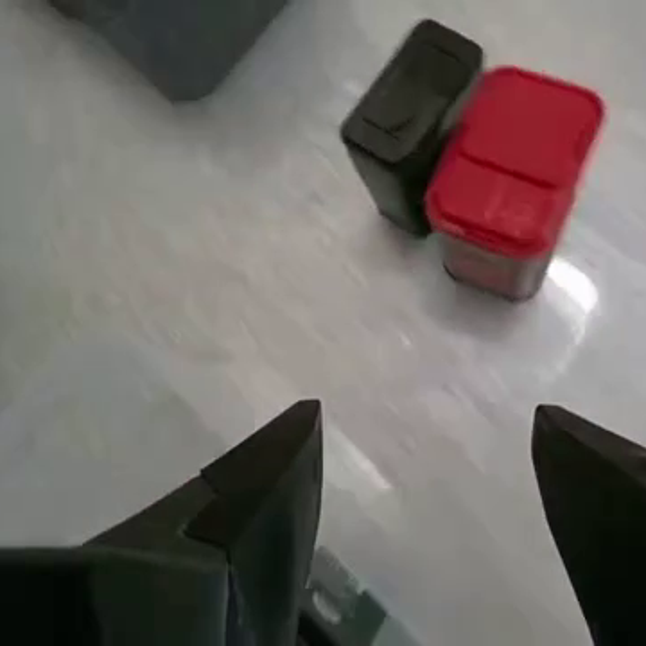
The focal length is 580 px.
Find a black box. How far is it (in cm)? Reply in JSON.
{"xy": [406, 112], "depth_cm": 21.5}
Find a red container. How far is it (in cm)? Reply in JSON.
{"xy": [517, 171], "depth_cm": 20.4}
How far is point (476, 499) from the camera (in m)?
0.27
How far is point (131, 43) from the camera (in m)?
0.27
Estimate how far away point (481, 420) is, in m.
0.27
